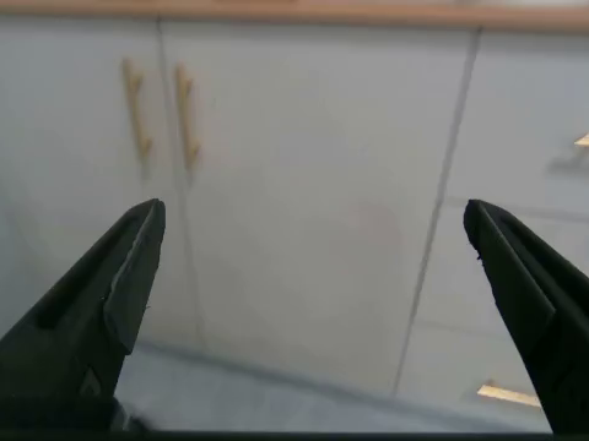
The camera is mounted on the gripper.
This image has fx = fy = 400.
How far apart, point to point, are the cabinet doors at 302,184 and the spot at pixel 287,196, in centimeters? Roughly is fine. Tell me briefly.
3 centimetres
How far apart, point to point, are the spot at pixel 439,178 and the spot at pixel 545,200, in centimeters? Roughly is fine. Tell me briefly.
15 centimetres
How far apart, point to point, are the spot at pixel 215,325 and the spot at pixel 401,371, in centimeters? Roughly is fine. Tell me briefly.
41 centimetres
How far apart, point to point, are the spot at pixel 452,360 and the spot at pixel 581,196, in centimeters? Roughly is fine. Tell me briefly.
39 centimetres
Estimate the camera's range to the cabinet doors at 302,184. Report lengths in centimeters. Roughly is fine. Tell me briefly.
Roughly 64 centimetres.
Which object lies further away from the lens, the spot at pixel 439,178 or the spot at pixel 215,325? Answer in a sentence.
The spot at pixel 215,325 is more distant.
please estimate depth for the spot at pixel 287,196
Report lengths in centimeters. Roughly is fine. Answer in a sentence.
It's 66 centimetres away.
